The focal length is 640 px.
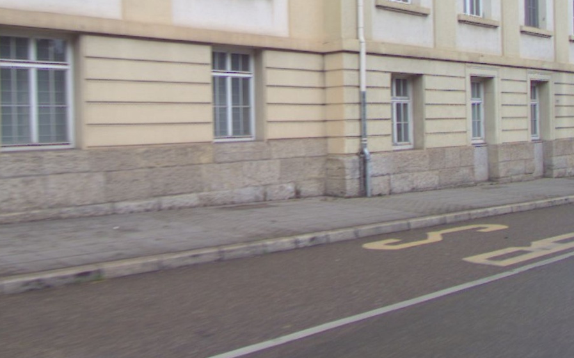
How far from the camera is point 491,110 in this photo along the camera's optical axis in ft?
67.8

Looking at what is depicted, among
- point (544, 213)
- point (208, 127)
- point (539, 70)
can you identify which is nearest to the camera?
point (208, 127)

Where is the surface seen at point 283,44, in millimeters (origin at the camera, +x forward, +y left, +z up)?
(14236, 101, 2915)

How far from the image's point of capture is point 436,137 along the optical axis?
1793 centimetres

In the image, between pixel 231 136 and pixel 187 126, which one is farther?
pixel 231 136

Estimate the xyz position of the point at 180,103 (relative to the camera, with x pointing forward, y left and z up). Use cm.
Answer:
(1227, 210, 142)

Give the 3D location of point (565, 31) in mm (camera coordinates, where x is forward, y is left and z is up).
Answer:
(24029, -9911, 5179)

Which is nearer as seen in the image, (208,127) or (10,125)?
(10,125)

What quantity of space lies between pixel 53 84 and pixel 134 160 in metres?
1.98

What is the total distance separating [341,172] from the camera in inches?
599

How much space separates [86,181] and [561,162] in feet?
60.2

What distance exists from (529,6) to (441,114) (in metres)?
6.94

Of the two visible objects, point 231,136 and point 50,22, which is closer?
point 50,22

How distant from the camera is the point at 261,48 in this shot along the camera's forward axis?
1399cm

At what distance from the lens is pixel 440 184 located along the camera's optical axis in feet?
59.0

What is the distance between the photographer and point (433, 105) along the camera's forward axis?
17726mm

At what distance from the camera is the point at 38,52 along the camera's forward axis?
10678mm

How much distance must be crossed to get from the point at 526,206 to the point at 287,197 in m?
5.22

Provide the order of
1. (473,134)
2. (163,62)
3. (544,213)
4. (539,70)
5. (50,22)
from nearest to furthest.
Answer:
1. (50,22)
2. (163,62)
3. (544,213)
4. (473,134)
5. (539,70)

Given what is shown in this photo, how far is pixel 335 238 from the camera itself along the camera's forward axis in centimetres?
1007

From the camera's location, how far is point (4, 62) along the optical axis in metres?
9.97

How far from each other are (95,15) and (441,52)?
34.1 ft

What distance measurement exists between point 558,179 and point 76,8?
16561 mm
